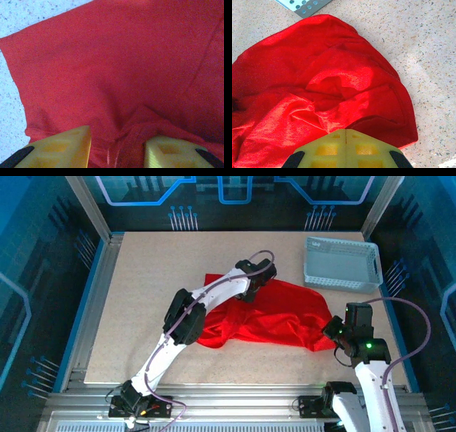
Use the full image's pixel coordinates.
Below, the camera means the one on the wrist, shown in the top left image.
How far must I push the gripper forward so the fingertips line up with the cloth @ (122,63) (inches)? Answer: 2 in.
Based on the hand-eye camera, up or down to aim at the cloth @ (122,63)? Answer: Up.
